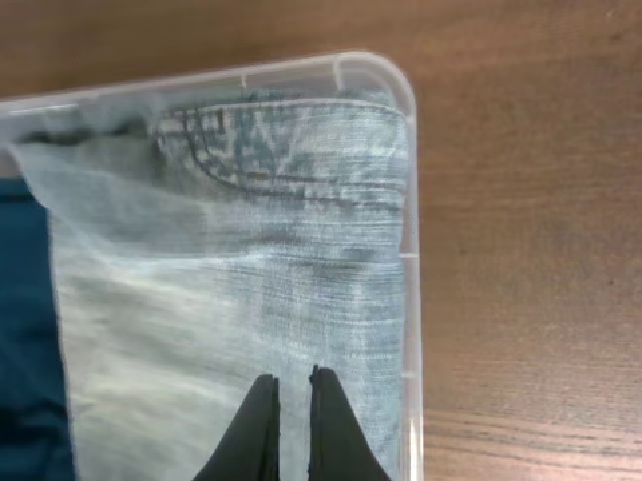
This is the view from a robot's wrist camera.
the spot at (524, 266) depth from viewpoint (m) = 0.308
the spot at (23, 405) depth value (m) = 0.284
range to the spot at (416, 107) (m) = 0.318
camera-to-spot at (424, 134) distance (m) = 0.317
